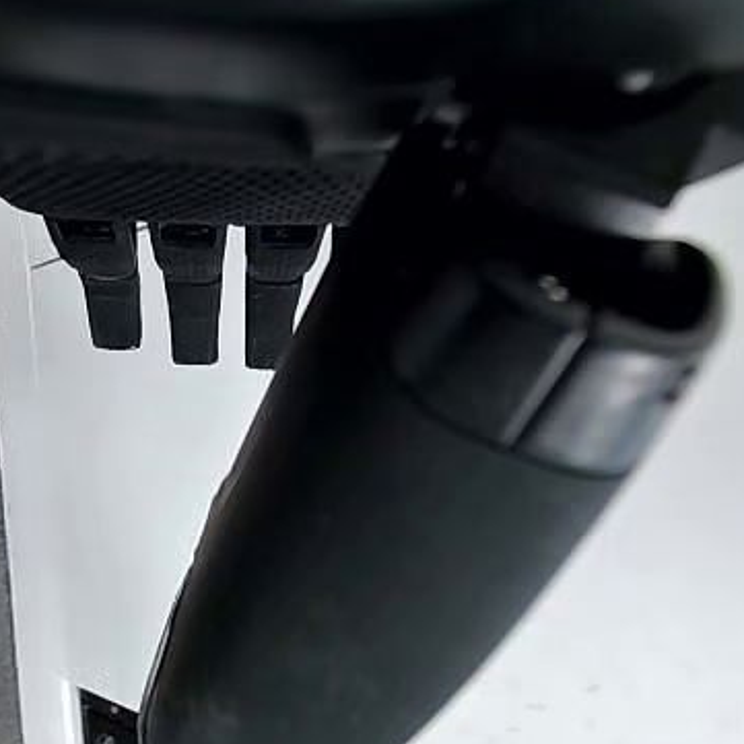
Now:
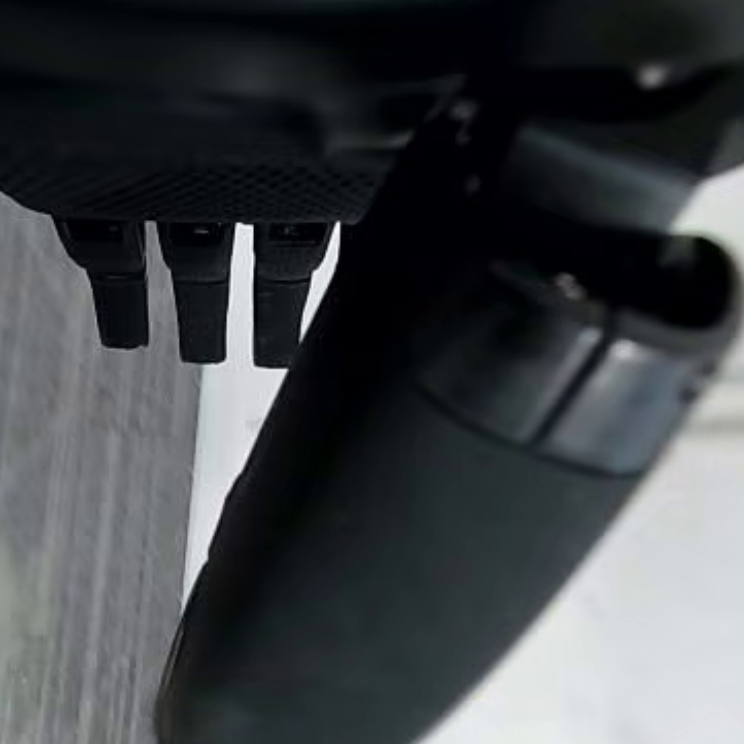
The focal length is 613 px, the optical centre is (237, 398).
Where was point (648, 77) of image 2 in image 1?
on the gripper
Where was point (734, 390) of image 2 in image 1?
hidden
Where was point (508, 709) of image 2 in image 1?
hidden
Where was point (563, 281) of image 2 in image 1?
on the gripper
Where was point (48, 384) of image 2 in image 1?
out of view
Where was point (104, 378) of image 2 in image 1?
out of view
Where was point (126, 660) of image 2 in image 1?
out of view
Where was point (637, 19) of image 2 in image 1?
on the gripper
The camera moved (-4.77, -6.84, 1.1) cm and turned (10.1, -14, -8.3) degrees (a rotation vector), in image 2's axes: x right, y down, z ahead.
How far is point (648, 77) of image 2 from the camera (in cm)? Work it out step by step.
Same point in image 1: it moves with the camera, so can't triangulate
Depth by eye ≈ 4.4 cm
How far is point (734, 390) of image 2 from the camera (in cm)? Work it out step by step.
Same point in image 1: hidden, so can't triangulate
Depth by eye ≈ 30.1 cm
